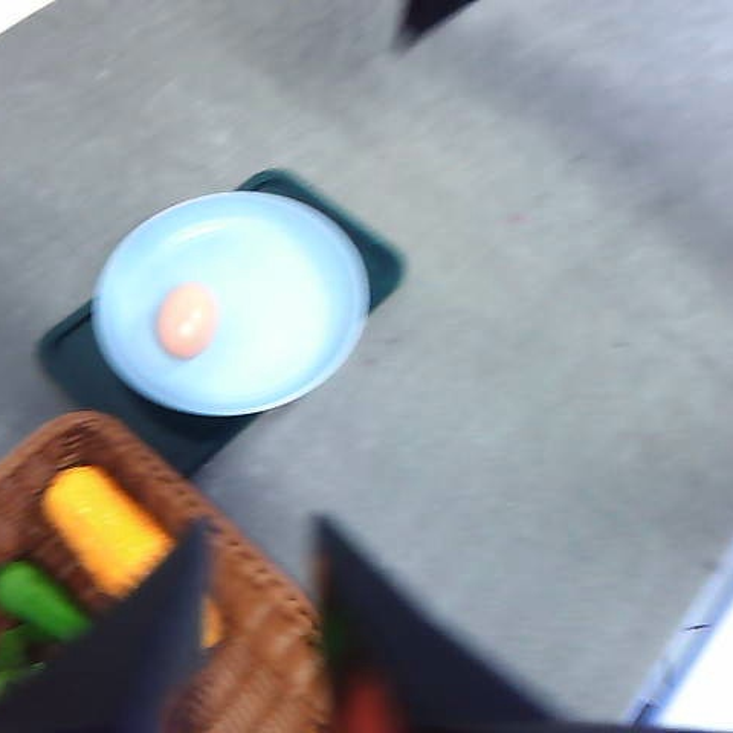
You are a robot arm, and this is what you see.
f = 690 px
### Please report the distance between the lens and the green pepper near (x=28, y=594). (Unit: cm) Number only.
40.9

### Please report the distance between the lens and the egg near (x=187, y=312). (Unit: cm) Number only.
52.4

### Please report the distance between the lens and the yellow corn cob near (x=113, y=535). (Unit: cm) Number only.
40.9

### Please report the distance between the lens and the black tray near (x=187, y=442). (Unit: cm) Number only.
49.9

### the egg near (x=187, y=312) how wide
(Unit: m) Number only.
0.045

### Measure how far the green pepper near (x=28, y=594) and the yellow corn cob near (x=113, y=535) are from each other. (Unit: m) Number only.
0.061

